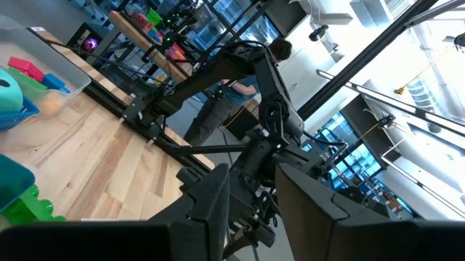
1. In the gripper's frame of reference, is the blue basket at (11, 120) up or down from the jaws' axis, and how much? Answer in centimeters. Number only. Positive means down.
5.1
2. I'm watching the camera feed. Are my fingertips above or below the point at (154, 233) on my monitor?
above
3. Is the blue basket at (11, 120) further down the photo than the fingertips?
no
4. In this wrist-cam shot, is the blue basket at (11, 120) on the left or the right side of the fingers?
left
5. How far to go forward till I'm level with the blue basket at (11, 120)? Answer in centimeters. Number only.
25.1
